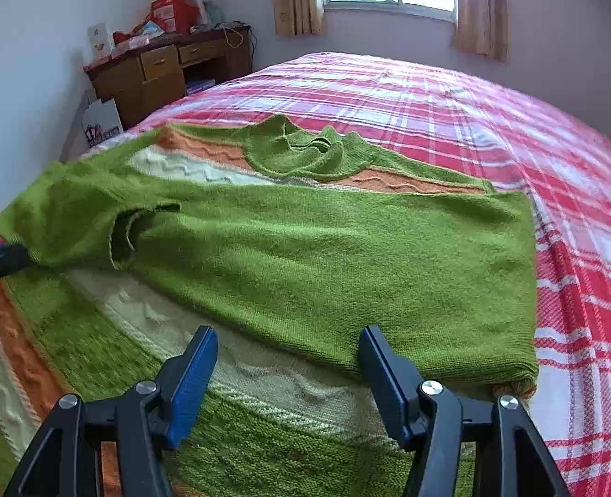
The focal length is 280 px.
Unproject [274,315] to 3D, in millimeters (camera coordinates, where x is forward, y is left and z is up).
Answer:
(128, 14, -31)

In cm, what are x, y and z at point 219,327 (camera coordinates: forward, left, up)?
(12.7, 4.1, -3.8)

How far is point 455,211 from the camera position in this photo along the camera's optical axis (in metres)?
0.180

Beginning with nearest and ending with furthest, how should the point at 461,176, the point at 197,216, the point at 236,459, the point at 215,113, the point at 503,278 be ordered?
the point at 236,459 → the point at 503,278 → the point at 197,216 → the point at 461,176 → the point at 215,113

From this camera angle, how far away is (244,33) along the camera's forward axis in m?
1.698

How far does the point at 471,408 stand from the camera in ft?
0.215

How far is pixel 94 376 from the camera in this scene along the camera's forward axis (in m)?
0.104

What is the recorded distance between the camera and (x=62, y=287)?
142mm

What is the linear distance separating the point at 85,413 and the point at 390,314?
0.412ft

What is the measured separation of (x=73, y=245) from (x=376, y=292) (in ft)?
0.690

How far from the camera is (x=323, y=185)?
0.729 feet

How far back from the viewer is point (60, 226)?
16.5 cm

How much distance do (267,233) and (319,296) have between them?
5.1 cm

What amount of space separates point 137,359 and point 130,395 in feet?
0.208

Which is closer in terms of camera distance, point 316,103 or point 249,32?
point 316,103

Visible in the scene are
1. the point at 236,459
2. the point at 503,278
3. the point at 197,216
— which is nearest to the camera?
the point at 236,459

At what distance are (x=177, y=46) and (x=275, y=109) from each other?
1511mm

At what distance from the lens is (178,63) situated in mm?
1304

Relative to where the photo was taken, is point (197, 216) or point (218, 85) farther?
point (218, 85)

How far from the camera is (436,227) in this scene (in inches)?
6.64

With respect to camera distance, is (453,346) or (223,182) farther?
(223,182)

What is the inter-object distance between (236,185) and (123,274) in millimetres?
107

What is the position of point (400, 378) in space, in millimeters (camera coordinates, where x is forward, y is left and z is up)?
(78, -30, -40)
